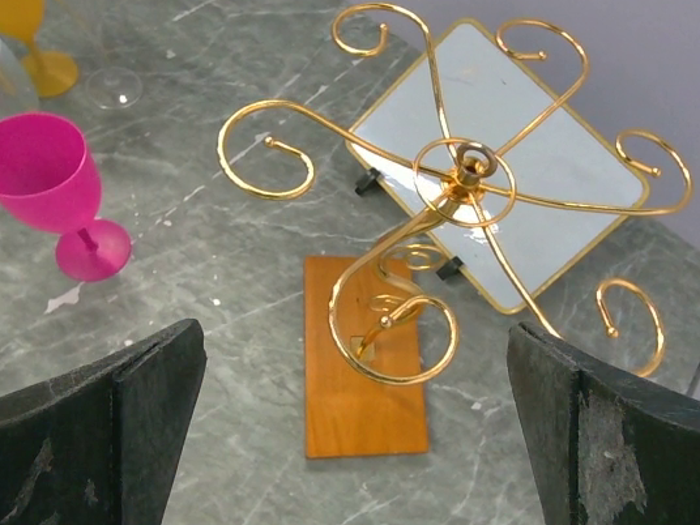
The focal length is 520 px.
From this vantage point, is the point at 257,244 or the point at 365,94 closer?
the point at 257,244

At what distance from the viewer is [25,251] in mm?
552

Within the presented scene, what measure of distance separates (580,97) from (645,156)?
0.368 ft

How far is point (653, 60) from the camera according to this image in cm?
55.5

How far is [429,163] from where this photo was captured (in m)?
0.605

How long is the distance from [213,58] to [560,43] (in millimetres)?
451

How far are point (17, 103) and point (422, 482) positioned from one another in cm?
52.4

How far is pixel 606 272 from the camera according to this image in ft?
2.106

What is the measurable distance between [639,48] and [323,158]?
0.386 m

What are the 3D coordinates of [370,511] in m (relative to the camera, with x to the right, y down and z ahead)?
(0.019, 0.238, 0.485)

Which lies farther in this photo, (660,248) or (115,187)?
(660,248)

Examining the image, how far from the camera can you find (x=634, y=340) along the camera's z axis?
0.604 m

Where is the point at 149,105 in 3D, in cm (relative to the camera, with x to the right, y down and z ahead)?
(-25.1, -19.8, 65.7)

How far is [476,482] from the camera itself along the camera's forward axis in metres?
0.509

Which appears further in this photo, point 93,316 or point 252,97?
point 252,97

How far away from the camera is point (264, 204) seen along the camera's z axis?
2.021 ft

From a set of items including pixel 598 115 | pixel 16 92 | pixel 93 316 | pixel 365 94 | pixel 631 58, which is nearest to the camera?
pixel 16 92

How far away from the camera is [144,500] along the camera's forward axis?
110 mm

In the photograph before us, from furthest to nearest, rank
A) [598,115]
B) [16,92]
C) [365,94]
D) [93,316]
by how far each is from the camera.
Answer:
1. [365,94]
2. [598,115]
3. [93,316]
4. [16,92]

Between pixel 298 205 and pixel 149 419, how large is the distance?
20.49 inches

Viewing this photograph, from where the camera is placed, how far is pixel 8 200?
1.320 ft

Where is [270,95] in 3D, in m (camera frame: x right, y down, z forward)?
(-0.105, -0.221, 0.690)

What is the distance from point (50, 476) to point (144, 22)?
770mm
